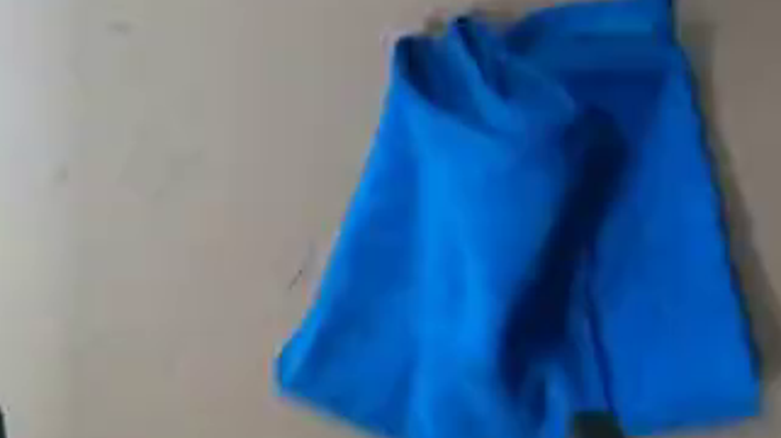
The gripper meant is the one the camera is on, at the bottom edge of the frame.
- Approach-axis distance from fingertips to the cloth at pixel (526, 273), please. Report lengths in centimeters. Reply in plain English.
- 15.4 cm or so.
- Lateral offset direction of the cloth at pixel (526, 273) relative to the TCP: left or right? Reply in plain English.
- Right, judging by the image.
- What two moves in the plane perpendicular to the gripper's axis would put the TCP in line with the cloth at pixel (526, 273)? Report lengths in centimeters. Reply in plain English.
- Move the gripper 6.8 cm to the right and 2.4 cm down.
